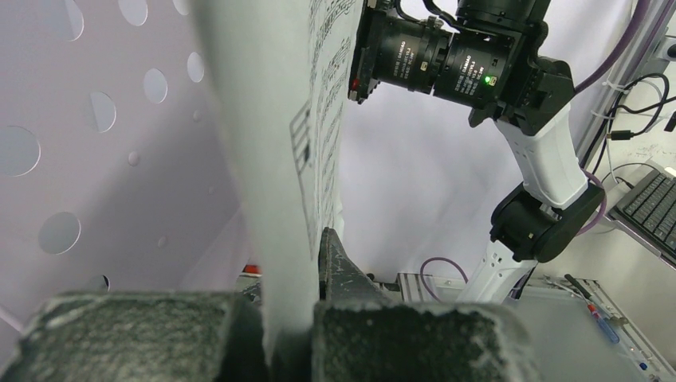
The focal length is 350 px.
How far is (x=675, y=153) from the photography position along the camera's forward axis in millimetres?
847

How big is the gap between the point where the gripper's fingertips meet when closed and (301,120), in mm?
97

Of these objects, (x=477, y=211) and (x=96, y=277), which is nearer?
(x=96, y=277)

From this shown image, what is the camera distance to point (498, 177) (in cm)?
76.4

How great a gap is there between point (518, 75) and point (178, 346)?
0.328 meters

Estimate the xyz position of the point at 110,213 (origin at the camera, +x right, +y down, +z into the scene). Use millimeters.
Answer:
(-109, 10, 163)

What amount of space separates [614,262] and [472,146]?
25.85 inches

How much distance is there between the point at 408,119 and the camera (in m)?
0.700

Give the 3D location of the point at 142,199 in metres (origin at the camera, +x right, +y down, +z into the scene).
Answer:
(-0.103, 0.003, 0.181)

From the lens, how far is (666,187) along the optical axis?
0.710 metres

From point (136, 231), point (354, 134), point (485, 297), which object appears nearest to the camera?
point (136, 231)

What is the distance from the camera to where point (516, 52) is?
0.919ft

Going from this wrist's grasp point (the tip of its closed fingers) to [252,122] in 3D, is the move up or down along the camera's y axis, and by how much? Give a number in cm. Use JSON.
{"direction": "up", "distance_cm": 2.7}

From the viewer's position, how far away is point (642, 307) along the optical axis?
98.8 centimetres

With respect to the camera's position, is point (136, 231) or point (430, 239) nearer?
point (136, 231)

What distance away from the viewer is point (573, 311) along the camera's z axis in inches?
34.46

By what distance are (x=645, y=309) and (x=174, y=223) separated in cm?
130.1

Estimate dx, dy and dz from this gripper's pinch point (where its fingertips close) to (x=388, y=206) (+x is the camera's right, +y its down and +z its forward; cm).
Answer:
(12.7, 1.4, 66.2)

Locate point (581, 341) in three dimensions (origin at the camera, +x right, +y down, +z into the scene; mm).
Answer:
(573, 349, 797)

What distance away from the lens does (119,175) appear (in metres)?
0.164

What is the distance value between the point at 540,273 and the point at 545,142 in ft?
2.598

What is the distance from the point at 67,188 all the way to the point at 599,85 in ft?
2.707

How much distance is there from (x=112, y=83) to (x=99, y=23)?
0.024 m

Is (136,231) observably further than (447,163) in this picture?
No

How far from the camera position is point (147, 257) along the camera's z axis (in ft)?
0.634

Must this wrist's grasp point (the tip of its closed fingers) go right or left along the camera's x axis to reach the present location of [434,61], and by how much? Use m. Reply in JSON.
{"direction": "right", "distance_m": 0.089}

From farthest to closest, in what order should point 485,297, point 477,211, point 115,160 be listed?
1. point 477,211
2. point 485,297
3. point 115,160
